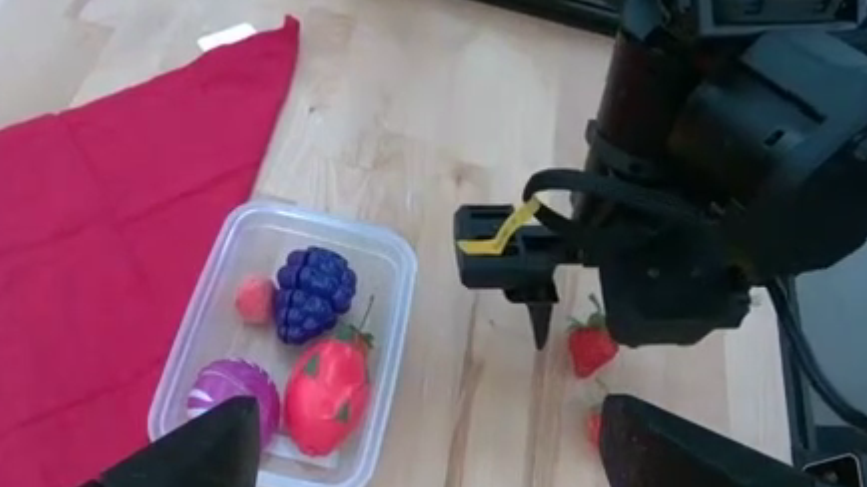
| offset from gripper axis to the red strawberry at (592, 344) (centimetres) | right 13.0, down 10.6 |
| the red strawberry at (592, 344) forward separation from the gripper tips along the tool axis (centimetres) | 29.8 |
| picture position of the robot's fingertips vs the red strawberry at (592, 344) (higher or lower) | lower |
